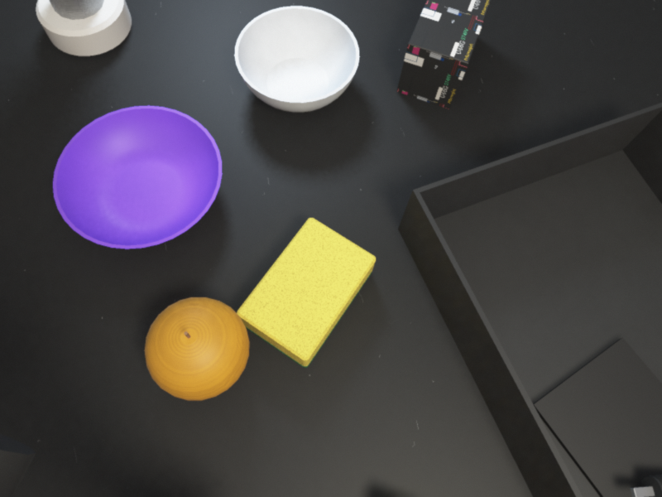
Question: What is the depth value of the sponge at pixel 307,291?
Answer: 0.433 m

Question: Is the box at pixel 441,50 nearer than 0.9 m to the camera or not?
Answer: yes

Question: Which is nearest the camera out of pixel 256,263 and pixel 69,52?
Answer: pixel 256,263

Question: what depth is the bowl at pixel 137,177 at
Answer: 0.503 m

Question: what's the real distance the bowl at pixel 137,177 to the sponge at pixel 307,291
Answer: 0.207 m

Question: Could you estimate how far pixel 131,407 is from the camera?
Answer: 0.424 m

